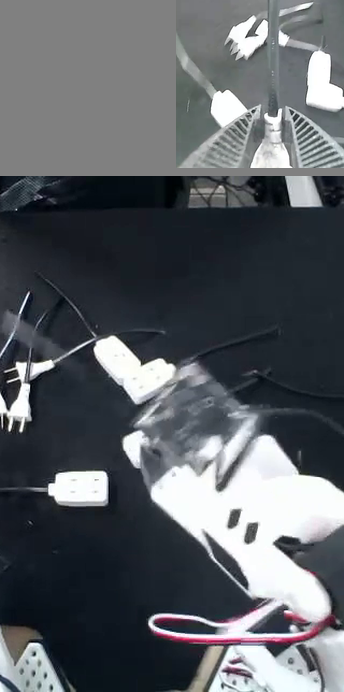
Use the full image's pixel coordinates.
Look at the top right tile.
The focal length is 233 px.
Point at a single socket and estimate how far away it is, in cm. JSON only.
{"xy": [227, 106], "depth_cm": 29.0}
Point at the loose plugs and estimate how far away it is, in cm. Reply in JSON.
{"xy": [244, 38], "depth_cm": 35.0}
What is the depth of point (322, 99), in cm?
32.2
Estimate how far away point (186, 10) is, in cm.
35.5
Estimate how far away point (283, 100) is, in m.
0.327
